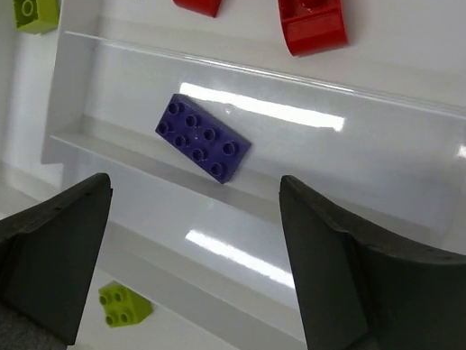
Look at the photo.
### Reading the scene right to left like a line of text, which comes first, the purple brick near (210, 143) or the yellow-green lego near (35, 6)?
the purple brick

### If the yellow-green lego near (35, 6) were shoved sideways into the purple brick near (210, 143), which side of the yellow-green lego near (35, 6) would take the hit, right or left, as the camera sees it?
right

